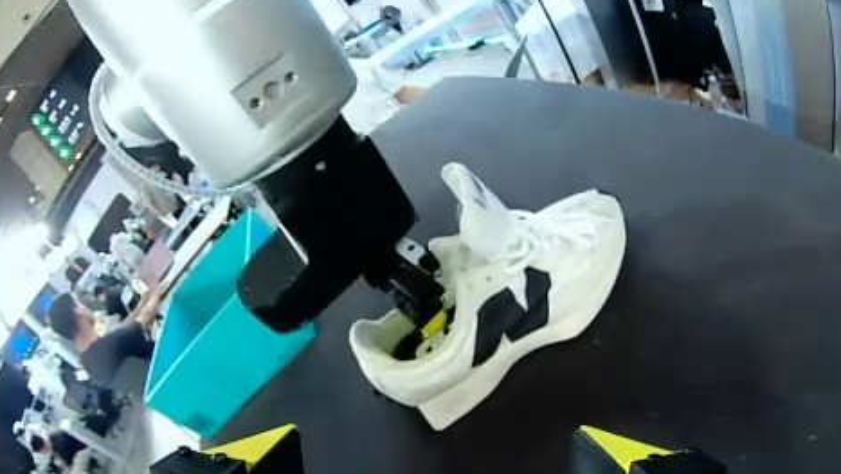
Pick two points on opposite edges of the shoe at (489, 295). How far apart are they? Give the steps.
Real size ≈ 21.2 cm
Edge pixels: (422, 412), (538, 211)
Apparent size = √((538 - 422)² + (412 - 211)²) = 232 px
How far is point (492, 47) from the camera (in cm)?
366.1
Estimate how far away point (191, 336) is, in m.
0.71
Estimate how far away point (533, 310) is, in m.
0.31
